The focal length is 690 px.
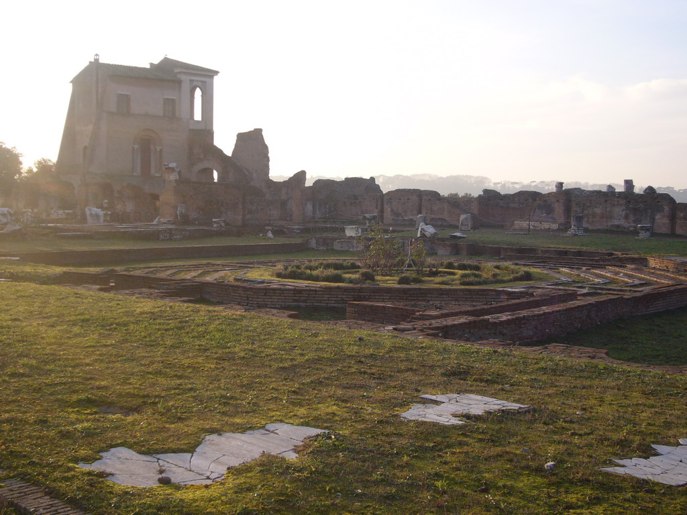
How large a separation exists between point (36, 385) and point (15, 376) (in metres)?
0.29

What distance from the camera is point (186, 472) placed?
2945 mm

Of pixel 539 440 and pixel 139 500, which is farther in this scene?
pixel 539 440

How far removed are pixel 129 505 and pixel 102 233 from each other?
1874 cm

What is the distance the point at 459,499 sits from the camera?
2.77 meters

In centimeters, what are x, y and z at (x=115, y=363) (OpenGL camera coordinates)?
(-160, -75, -483)

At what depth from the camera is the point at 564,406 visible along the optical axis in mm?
4172

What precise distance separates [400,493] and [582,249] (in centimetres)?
1743

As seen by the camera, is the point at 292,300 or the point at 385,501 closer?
the point at 385,501

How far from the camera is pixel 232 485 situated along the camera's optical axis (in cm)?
281

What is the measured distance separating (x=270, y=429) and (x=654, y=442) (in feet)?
6.47

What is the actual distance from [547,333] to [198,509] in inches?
248

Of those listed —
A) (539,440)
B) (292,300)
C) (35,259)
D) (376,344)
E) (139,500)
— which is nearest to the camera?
(139,500)

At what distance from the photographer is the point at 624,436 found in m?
3.59

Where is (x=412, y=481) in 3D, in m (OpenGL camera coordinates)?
(0.29, -0.95, -2.92)

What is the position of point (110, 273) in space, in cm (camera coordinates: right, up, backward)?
(-402, -27, -1182)

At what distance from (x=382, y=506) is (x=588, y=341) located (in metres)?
6.24

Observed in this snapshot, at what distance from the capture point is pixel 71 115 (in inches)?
1590

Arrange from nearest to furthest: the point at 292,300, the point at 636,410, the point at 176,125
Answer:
the point at 636,410 → the point at 292,300 → the point at 176,125

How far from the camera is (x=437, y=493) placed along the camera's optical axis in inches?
111

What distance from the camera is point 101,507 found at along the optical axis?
261cm

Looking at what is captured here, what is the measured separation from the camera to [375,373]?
487 cm

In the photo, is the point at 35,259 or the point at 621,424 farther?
the point at 35,259
